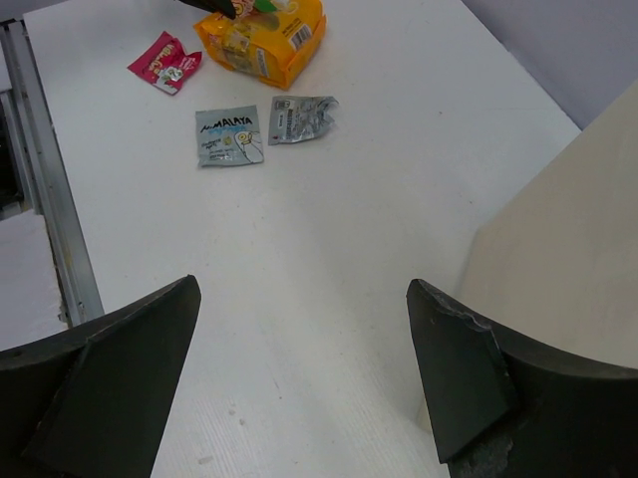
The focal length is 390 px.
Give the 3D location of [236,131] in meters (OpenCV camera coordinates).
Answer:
(-0.120, -0.164, 0.566)

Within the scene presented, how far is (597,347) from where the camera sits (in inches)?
7.40

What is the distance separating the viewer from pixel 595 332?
194 millimetres

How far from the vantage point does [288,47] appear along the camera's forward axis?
0.554 metres

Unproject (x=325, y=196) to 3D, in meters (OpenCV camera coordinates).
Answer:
(0.008, -0.065, 0.529)

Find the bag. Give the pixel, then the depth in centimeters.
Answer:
[558, 270], 25.4 centimeters

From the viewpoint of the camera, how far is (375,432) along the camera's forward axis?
41.9cm

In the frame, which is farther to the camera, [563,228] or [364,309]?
[364,309]

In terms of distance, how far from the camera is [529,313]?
0.879 ft

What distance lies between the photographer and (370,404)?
430mm

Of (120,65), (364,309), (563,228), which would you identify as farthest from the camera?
(120,65)

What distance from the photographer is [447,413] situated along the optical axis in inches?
4.20

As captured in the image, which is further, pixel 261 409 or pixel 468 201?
pixel 468 201

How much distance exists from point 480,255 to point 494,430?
401mm

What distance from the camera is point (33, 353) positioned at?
7.7 cm

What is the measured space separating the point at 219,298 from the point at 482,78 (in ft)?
1.698

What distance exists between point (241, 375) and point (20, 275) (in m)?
0.315

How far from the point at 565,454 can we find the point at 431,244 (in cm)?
45.6
